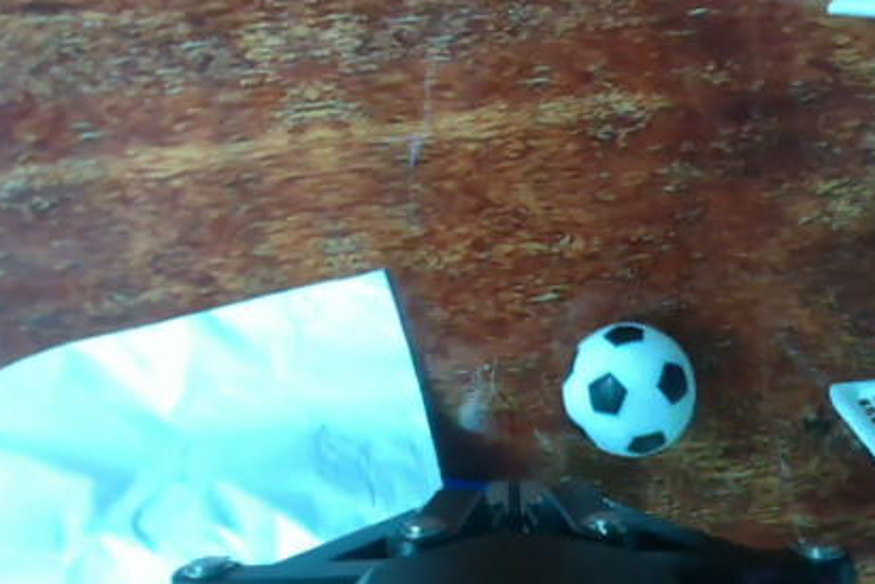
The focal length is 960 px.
> Teleop here, how wide is the soccer ball at (633, 382) so I can set the jaws?
Probably around 35 mm.
> Depth reading at the soccer ball at (633, 382)?
The depth is 248 mm.
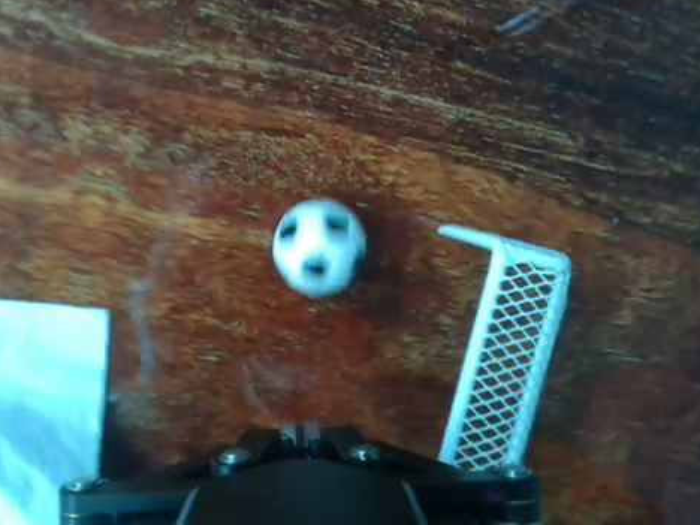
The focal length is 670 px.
> Depth reading at the soccer ball at (319, 234)?
The depth is 242 mm.
